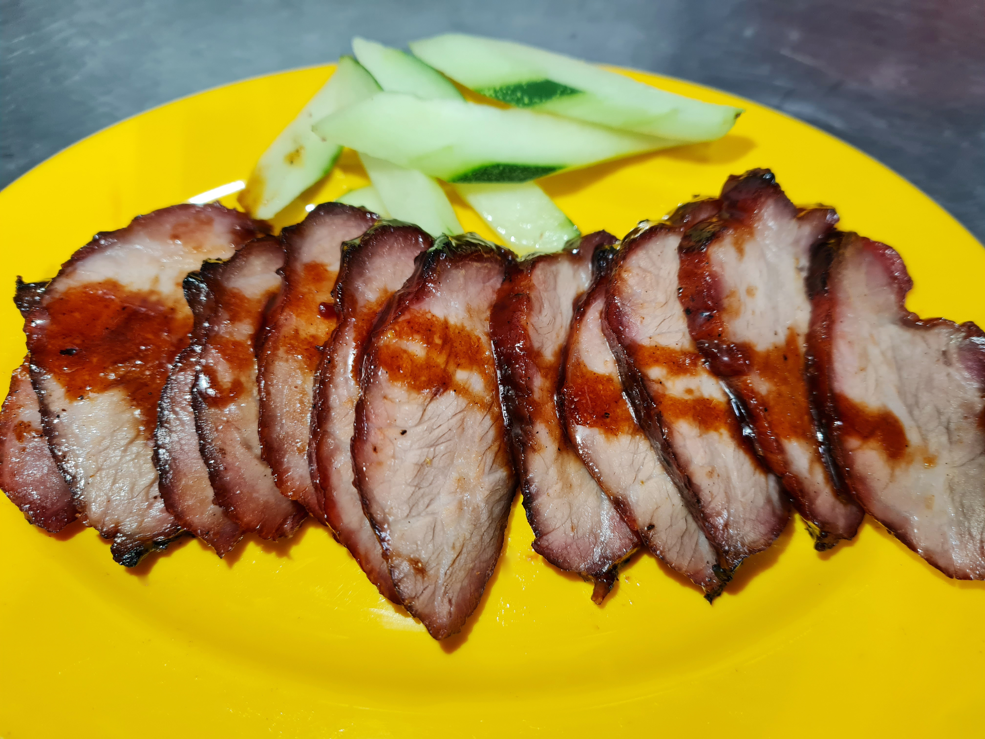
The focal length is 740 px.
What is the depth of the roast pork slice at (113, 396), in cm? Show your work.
Endpoints: (215, 203), (118, 561)
Physical size ≈ 8.2 cm
Size in pixels = sqrt((215 - 118)^2 + (561 - 203)^2) = 371 px
Distance from the camera = focal length * physical size / size in pixels = 740 * 8.2 / 371 = 16.4 cm
